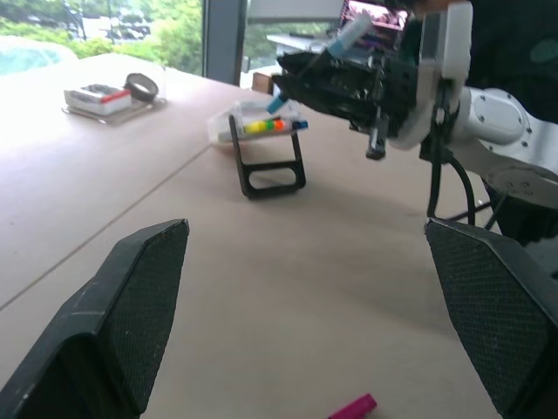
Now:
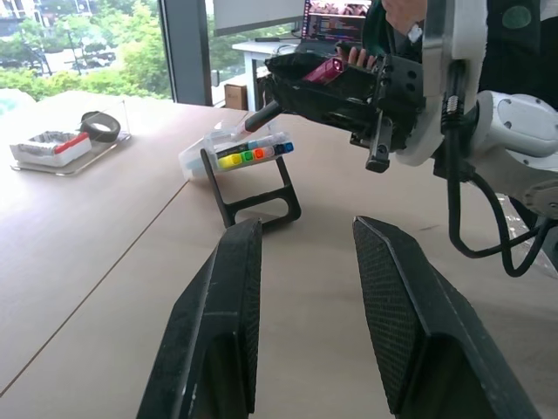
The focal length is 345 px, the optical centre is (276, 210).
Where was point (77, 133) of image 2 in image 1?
[121, 89]
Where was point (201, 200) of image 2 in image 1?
[221, 161]
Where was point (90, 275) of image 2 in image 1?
[123, 201]
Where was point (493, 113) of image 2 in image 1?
[470, 108]
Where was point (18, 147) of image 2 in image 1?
[71, 92]
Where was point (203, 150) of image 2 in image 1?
[232, 116]
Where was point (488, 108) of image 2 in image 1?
[467, 104]
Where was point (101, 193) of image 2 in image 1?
[136, 142]
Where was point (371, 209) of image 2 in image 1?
[367, 192]
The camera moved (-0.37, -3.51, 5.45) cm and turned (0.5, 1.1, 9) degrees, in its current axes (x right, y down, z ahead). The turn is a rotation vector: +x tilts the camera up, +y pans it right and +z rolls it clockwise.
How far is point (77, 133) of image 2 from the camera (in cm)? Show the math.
Same point in image 1: (121, 89)
Lens distortion: small
With the camera's turn undone = (121, 89) rotated by (-0.5, -1.1, -9) degrees = (96, 118)
Shift in x = 96 − 77 = 19 px
Pixels from centre = 96 − 276 = -180 px
Depth = (focal length × move right − pixels from centre × move ahead) ÷ shift = (345 × (-0.37) − (-180) × 5.45) ÷ 19 = (-127.65 − (-981)) ÷ 19 = 853.35 ÷ 19 = 44.9 cm
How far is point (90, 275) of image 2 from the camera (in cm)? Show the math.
Same point in image 1: (123, 201)
Lens distortion: small
With the camera's turn undone = (123, 201) rotated by (-0.5, -1.1, -9) degrees = (116, 229)
Shift in y = 229 − 275 = -46 px
Pixels from centre = 229 − 210 = 19 px
Depth = (focal length × move down − pixels from centre × move ahead) ÷ shift = (345 × (-3.51) − 19 × 5.45) ÷ (-46) = (-1210.95 − 103.55) ÷ (-46) = -1314.5 ÷ (-46) = 28.6 cm
